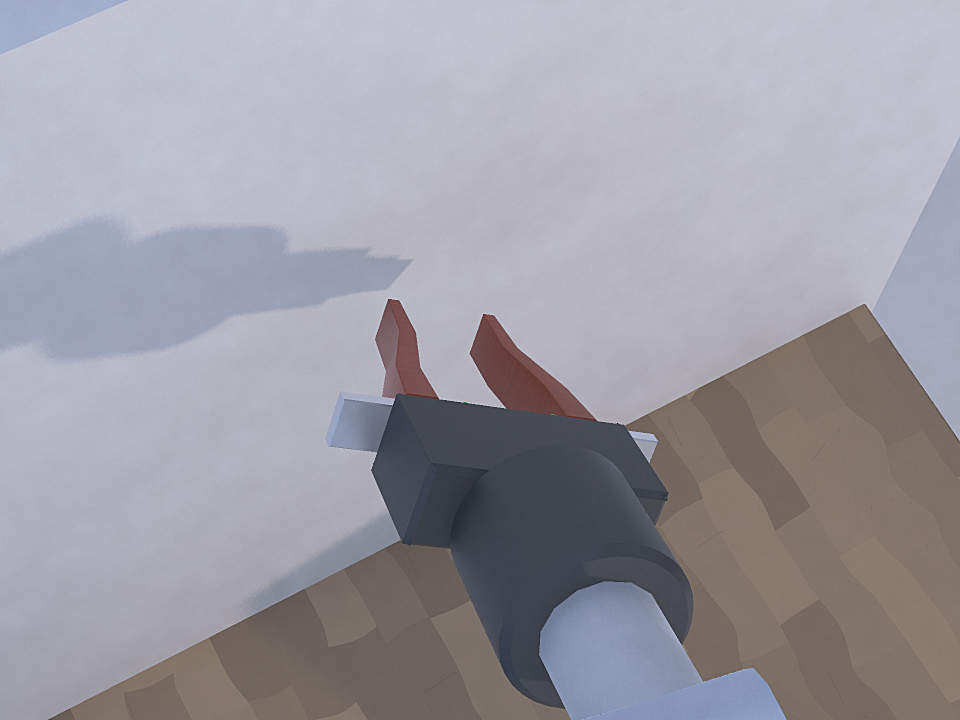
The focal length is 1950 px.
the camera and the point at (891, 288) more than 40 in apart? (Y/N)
Y
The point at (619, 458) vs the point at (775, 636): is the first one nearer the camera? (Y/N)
Y
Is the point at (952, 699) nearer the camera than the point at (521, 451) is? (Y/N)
N
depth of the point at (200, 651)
42.3 in
